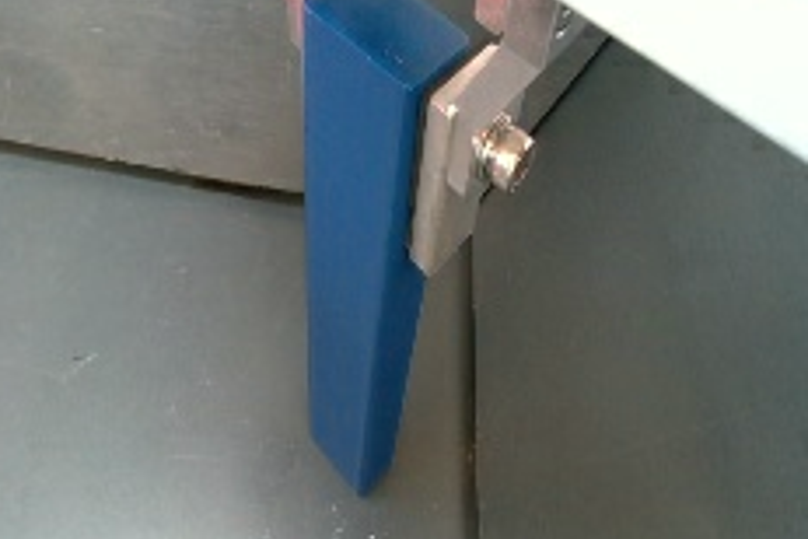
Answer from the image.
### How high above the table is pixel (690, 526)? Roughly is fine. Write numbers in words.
six centimetres

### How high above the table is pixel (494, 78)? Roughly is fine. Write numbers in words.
fifteen centimetres

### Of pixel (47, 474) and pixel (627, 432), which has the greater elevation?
pixel (627, 432)

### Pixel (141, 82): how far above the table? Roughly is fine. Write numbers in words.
three centimetres

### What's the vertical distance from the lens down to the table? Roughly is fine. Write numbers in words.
twenty-one centimetres

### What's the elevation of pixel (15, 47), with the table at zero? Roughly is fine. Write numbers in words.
four centimetres

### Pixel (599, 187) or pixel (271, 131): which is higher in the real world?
pixel (599, 187)

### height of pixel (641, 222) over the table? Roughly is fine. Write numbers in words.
six centimetres

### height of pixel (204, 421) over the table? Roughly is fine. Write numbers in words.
zero centimetres

